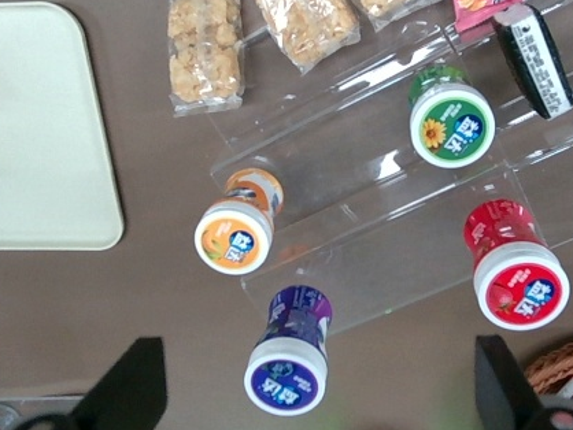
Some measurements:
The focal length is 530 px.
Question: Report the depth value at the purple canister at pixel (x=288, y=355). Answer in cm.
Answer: 34.6 cm

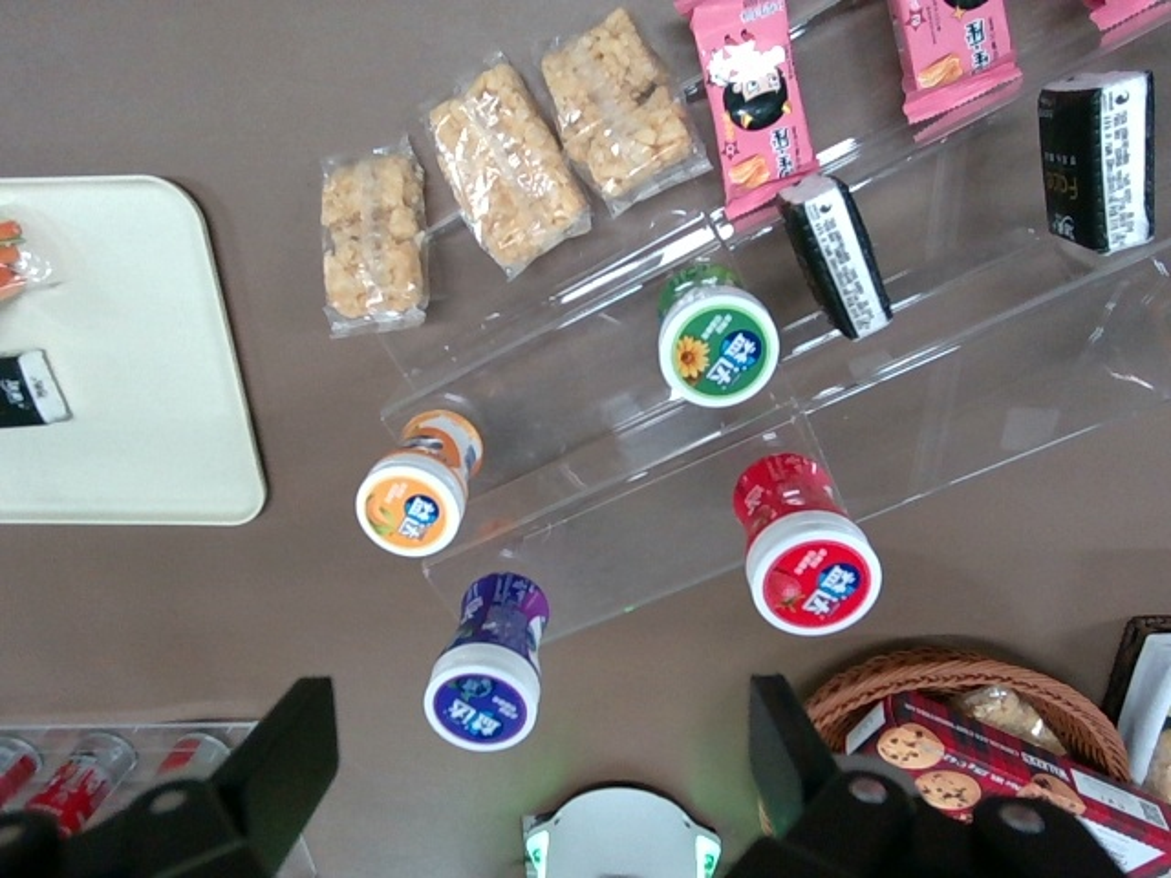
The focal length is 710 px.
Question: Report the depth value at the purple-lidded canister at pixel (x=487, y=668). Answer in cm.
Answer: 33.0 cm

